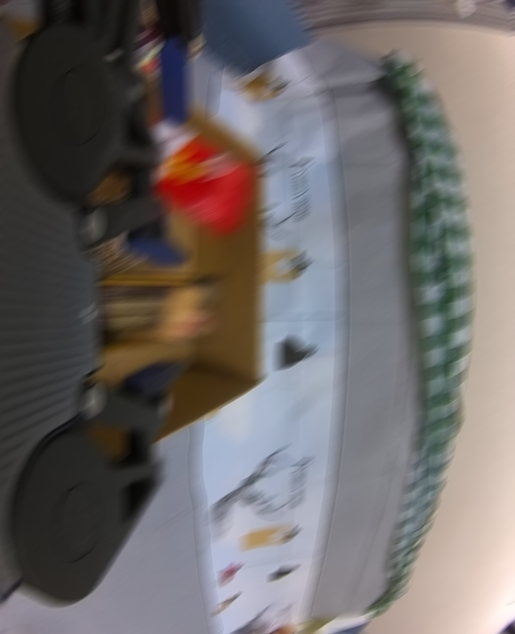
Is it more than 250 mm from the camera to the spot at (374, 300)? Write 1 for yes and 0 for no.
1

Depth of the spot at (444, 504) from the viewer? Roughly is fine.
Around 573 mm.

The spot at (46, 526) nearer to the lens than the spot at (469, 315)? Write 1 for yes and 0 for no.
1

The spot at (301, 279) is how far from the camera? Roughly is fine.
Around 544 mm.

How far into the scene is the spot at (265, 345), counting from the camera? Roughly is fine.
Around 550 mm.

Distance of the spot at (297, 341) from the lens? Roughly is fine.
Around 551 mm.

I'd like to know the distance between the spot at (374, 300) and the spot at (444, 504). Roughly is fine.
Around 655 mm.

